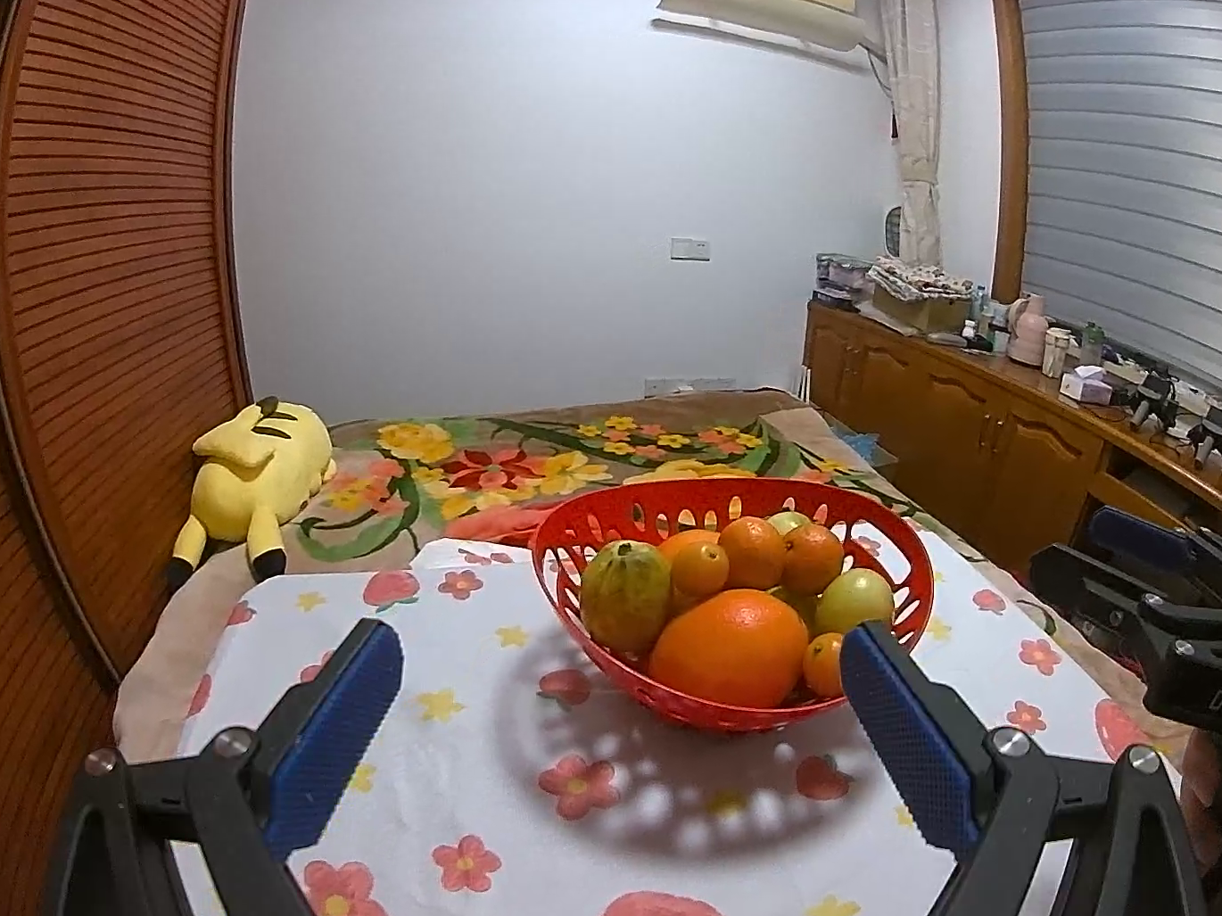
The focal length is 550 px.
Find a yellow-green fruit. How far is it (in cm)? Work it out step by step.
Position in the image: (624, 599)
Edge pixels: (580, 592), (670, 604)
Span in the image = sqrt((670 - 580)^2 + (604 - 592)^2) = 91 px
True span: about 5.0 cm
Depth = focal length * true span / span in the image = 550 * 5.0 / 91 = 30.2 cm
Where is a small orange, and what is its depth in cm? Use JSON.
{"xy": [813, 551], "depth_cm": 31.4}
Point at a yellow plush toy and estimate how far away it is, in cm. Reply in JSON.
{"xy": [268, 458], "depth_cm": 83.6}
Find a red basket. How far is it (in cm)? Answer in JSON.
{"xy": [649, 510], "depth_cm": 40.9}
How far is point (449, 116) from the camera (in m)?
1.63
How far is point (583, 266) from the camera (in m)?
2.02
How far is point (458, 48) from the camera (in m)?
1.51
